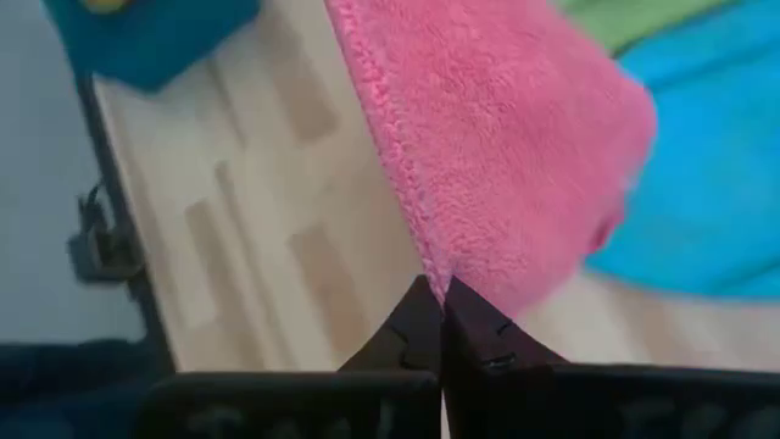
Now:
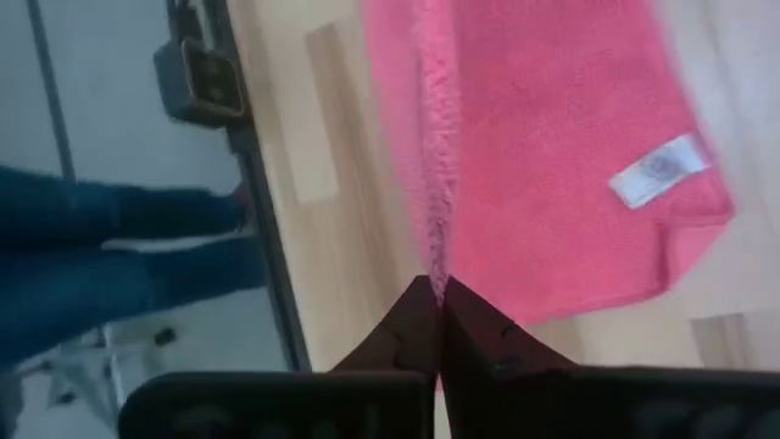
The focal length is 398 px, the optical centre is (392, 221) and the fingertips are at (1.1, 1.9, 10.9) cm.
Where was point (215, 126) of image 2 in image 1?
[117, 281]
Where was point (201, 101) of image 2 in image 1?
[106, 267]
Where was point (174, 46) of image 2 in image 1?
[83, 233]
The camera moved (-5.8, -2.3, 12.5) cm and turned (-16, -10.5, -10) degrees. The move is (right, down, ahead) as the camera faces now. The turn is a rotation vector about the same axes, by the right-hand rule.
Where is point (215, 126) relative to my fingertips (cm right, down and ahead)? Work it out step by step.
Match in image 1: (117, 281)
Lens distortion: small
Without the rotation = (117, 281) rotated by (16, 10.5, 10) degrees = (215, 130)
Disparity in y = 130 - 126 = 4 px, too small to triangulate
Depth by eye ≈ 26.8 cm
Right of the camera = (x - centre x) · depth / focal length = (215 - 392) · 26.8 / 398 = -11.9 cm
Down from the camera = (y - centre y) · depth / focal length = (126 - 221) · 26.8 / 398 = -6.4 cm
From the fingertips = (right, down, depth) - fingertips = (-11.9, -6.4, 26.8) - (1.1, 1.9, 10.9) = (-13.0, -8.3, 15.9) cm
Between the fingers? no
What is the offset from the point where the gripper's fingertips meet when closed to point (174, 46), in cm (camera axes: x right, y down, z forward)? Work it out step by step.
Match in image 1: (83, 233)
Lens distortion: small, but the point shifts too little to triangulate reliably
Depth by eye ≈ 24.1 cm
Right of the camera = (x - centre x) · depth / focal length = (174 - 392) · 24.1 / 398 = -13.2 cm
Down from the camera = (y - centre y) · depth / focal length = (46 - 221) · 24.1 / 398 = -10.6 cm
From the fingertips = (right, down, depth) - fingertips = (-13.2, -10.6, 24.1) - (1.1, 1.9, 10.9) = (-14.3, -12.5, 13.2) cm
Between the fingers? no
